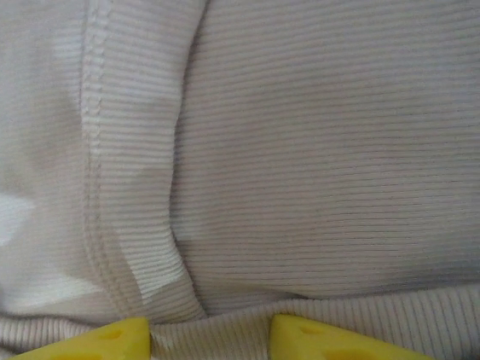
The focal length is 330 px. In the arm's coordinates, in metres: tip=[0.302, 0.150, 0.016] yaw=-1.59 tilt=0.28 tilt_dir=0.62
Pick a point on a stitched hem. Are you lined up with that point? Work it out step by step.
Stitched hem: pixel (96, 171)
Going straight down, the gripper lands at: (212, 331)
Error right in the picture ≈ -0.027 m
Error up in the picture ≈ 0.045 m
Picture right, in the arm's axes = (cos(yaw), sin(yaw)) = (cos(-1.59), sin(-1.59)) = (-0.019, -1.000)
Picture up, in the arm's axes = (-sin(yaw), cos(yaw)) = (1.000, -0.019)
Move = error right · picture right + error up · picture up = -0.027 · (-0.019, -1.000) + 0.045 · (1.000, -0.019) = (0.046, 0.026) m
Goal = tip + move = (0.302, 0.150) + (0.046, 0.026) = (0.348, 0.176) m
Length of the move = √(0.046² + 0.026²) = 0.053 m
Lined up (within 0.02 m)? 0.053 ≥ 0.02, so no
